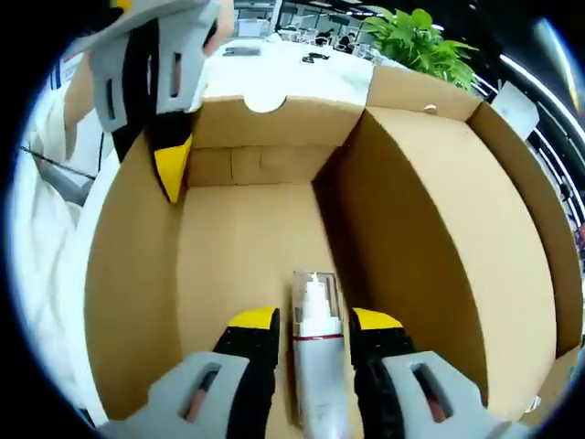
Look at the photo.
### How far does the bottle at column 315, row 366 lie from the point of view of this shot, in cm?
Roughly 8.5 cm

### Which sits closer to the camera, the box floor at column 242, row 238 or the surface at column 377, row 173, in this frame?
The surface at column 377, row 173

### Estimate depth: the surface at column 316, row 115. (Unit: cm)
Roughly 12.4 cm

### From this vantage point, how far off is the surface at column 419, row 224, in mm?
Roughly 93 mm

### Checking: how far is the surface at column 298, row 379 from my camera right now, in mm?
Roughly 86 mm

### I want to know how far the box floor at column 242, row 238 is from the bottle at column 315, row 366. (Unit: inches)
Roughly 4.2 in

